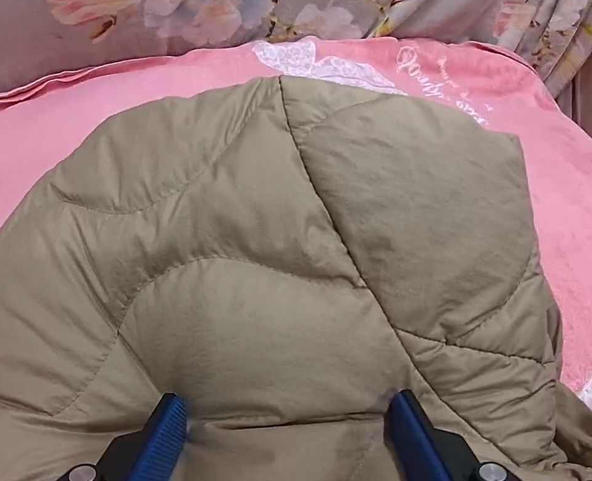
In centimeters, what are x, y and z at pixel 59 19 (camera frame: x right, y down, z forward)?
(-35.3, -36.0, 43.3)

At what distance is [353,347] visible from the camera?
10.7 centimetres

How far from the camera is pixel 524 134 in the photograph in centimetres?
50.7

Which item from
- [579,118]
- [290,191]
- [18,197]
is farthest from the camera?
[579,118]

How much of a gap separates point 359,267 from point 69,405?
10.5cm

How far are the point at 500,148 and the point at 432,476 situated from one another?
0.386 feet

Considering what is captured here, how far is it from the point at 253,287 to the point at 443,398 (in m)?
0.07

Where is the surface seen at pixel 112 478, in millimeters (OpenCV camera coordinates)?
(-39, 49, 62)

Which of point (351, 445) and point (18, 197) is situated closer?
point (351, 445)

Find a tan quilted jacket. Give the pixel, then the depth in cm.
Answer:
(255, 269), 11.7 cm

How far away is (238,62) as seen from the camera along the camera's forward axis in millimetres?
581

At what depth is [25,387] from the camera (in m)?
0.10

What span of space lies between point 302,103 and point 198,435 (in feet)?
0.39

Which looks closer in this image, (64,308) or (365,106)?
(64,308)

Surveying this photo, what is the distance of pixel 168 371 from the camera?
0.353ft

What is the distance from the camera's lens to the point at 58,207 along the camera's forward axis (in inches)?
4.91

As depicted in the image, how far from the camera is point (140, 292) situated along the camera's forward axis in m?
0.12

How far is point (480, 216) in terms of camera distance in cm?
12.0
